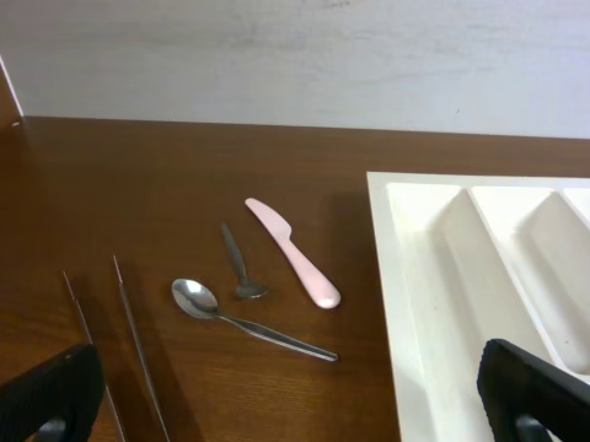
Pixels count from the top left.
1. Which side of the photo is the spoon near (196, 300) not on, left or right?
Right.
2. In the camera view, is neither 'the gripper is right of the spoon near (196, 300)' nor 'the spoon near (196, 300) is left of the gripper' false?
Yes.
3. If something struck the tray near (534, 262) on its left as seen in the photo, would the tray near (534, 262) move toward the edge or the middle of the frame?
The edge.
